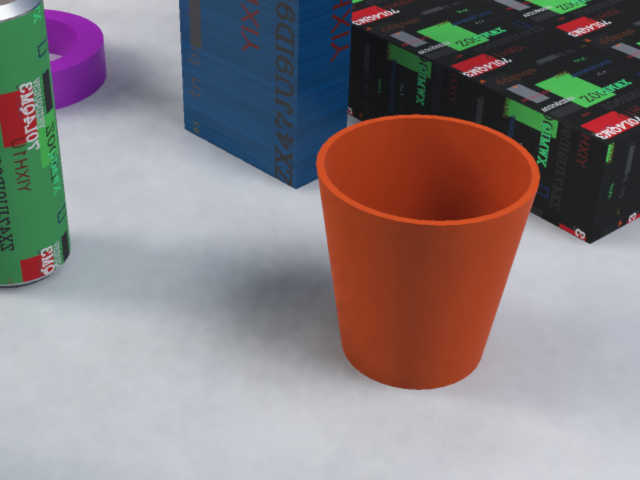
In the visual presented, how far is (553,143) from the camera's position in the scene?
561 millimetres

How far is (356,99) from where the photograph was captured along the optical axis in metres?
0.666

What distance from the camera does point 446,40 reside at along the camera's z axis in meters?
0.630

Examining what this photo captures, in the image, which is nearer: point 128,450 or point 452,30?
point 128,450

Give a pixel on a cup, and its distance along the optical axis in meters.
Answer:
(414,268), 0.427 meters

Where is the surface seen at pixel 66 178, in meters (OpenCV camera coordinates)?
(-0.134, -0.033, 0.607)

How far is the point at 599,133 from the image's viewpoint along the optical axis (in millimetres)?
542

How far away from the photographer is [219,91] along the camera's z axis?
618 mm

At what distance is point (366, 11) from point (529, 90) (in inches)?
5.01

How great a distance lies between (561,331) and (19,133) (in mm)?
249

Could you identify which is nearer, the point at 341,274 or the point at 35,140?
the point at 341,274

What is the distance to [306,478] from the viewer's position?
427mm

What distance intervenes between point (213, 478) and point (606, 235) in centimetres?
25.2

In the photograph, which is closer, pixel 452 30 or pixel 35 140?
pixel 35 140

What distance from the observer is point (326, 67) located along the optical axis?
0.579 meters

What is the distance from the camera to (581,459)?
0.440 metres

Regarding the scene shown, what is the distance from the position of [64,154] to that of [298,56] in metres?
0.152

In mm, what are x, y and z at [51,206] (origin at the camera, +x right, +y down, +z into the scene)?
(-120, -15, 511)
